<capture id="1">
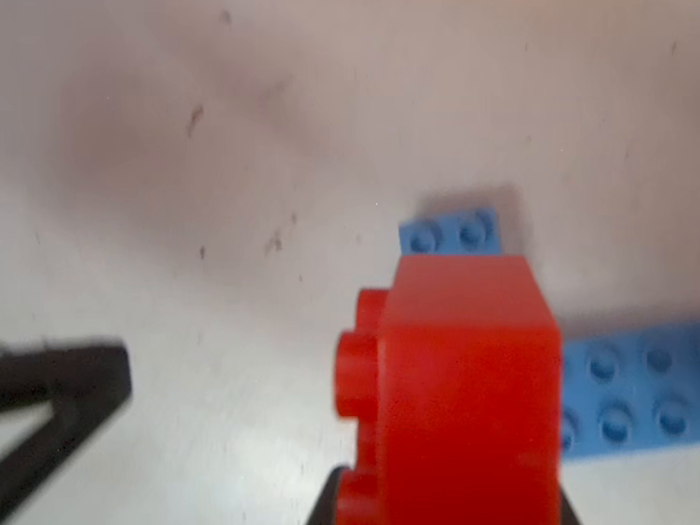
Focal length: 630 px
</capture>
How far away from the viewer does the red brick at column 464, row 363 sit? about 6.3 cm
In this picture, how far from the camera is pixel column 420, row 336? about 6.3 cm
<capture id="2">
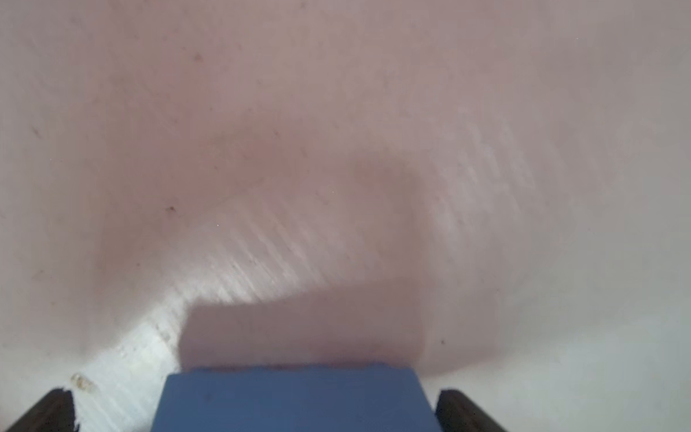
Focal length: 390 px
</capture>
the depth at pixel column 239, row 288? about 9.7 cm
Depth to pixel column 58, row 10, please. about 6.6 cm
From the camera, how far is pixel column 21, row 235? about 8.1 cm
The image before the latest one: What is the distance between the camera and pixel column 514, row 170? about 21.2 cm
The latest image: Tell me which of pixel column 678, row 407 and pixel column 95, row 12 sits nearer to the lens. pixel column 95, row 12
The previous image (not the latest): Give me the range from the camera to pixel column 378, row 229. about 22.7 cm
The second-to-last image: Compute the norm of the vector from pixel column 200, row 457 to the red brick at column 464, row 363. about 20.2 cm
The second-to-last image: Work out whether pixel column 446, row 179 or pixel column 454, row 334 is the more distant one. pixel column 446, row 179
